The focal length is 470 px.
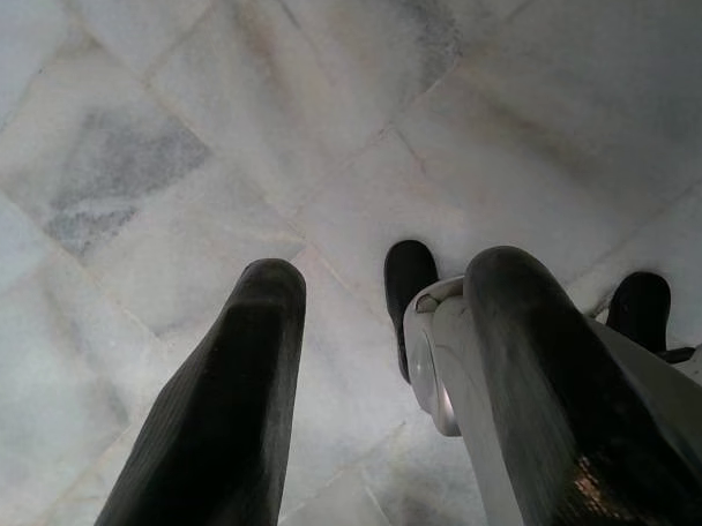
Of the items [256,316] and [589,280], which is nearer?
[256,316]

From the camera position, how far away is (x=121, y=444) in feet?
2.245

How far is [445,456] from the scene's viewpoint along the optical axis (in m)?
0.654

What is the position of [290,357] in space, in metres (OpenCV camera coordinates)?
(-0.010, 0.015, 0.077)

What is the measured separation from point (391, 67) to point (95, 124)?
41.3cm

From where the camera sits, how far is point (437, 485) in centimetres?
65.8

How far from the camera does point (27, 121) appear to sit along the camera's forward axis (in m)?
0.654

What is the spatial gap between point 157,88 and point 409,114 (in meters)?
0.344

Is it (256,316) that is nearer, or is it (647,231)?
(256,316)

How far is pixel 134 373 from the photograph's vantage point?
0.672m

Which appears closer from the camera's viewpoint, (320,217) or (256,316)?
(256,316)

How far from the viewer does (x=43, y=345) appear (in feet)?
2.223

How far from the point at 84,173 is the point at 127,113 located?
103mm

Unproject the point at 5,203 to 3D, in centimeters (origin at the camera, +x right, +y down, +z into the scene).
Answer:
(-48.7, -8.4, 66.3)

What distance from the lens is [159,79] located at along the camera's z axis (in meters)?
0.638

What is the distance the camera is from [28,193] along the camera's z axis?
659 mm

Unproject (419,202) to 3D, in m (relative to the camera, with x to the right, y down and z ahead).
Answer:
(0.092, -0.081, 0.628)

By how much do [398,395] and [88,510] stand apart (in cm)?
48.9

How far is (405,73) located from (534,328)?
61.0 centimetres

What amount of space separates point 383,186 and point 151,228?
32.4 cm

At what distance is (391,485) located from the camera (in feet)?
2.173
